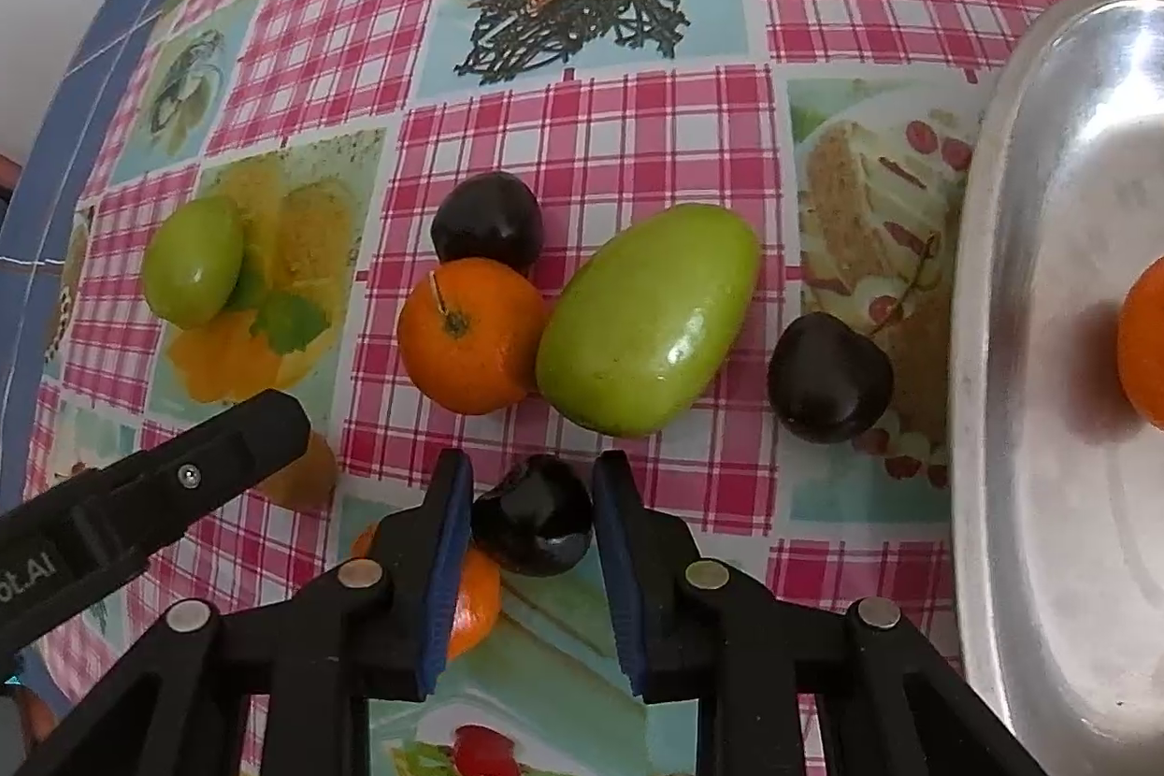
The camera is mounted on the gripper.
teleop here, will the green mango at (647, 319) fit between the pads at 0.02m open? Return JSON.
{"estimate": false}

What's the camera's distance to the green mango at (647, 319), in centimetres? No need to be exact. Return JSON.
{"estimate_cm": 11}

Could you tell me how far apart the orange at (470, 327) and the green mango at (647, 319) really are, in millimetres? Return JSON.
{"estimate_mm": 39}

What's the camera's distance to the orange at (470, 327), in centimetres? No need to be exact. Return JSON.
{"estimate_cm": 12}

